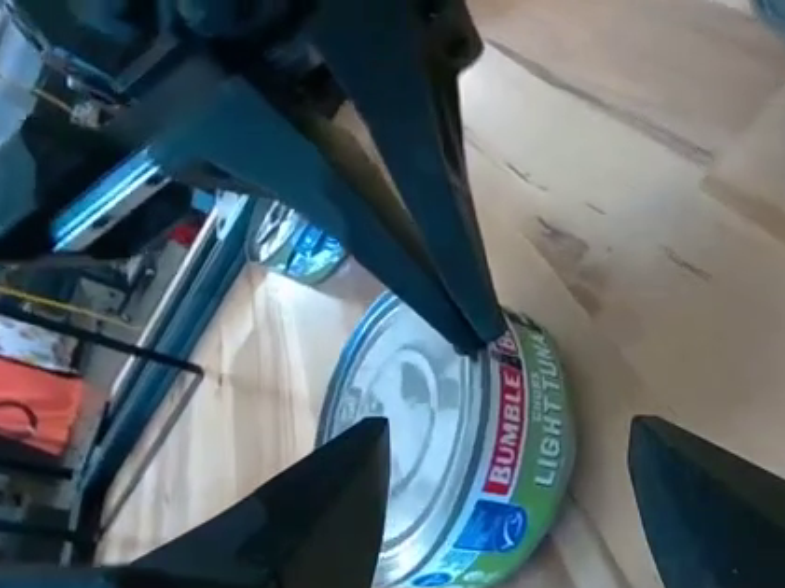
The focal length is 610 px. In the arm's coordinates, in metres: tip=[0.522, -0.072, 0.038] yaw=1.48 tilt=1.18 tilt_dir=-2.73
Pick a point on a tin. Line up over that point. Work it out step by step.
Tin: pixel (478, 411)
Going straight down, the gripper lands at: (666, 501)
Offset right in the image ≈ -0.021 m
Offset up in the image ≈ 0.018 m
Image right, in the arm's axes = (cos(yaw), sin(yaw)) = (cos(1.48), sin(1.48)) = (0.091, 0.996)
Image up, in the arm's axes = (-sin(yaw), cos(yaw)) = (-0.996, 0.091)
Move = offset right × image right + offset up × image up = -0.021 × (0.091, 0.996) + 0.018 × (-0.996, 0.091) = (-0.020, -0.019) m
Target = tip + move = (0.522, -0.072) + (-0.020, -0.019) = (0.502, -0.091) m
Distance to move = √((-0.020)² + (-0.019)²) = 0.028 m
Lined up before the move (within 0.02 m)? 0.028 ≥ 0.02, so no
